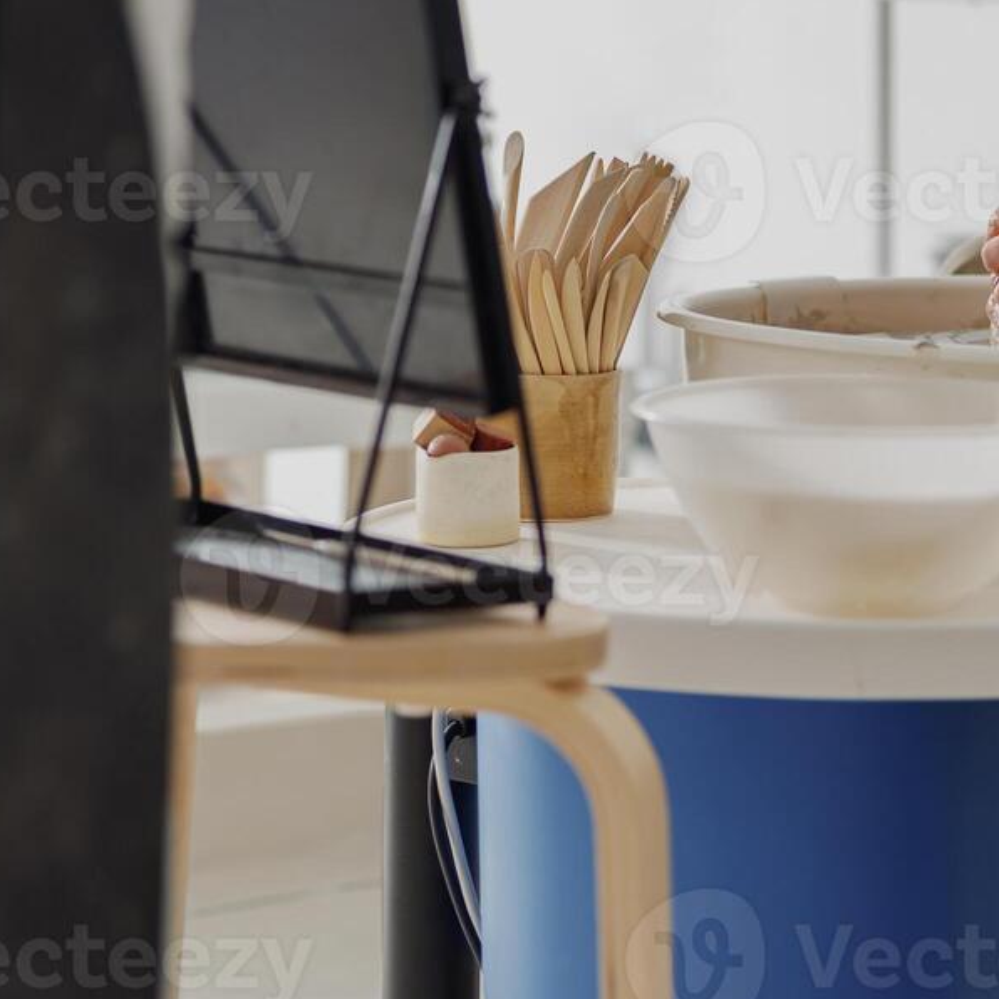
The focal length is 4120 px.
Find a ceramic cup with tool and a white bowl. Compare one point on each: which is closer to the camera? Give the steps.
Ceramic cup with tool: pixel (580, 315), depth ≈ 218.7 cm
White bowl: pixel (869, 483), depth ≈ 188.9 cm
Depths: 188.9 < 218.7
Closer to the camera: white bowl
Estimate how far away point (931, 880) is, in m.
2.116
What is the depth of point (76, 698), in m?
1.595
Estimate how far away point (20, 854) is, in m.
1.594
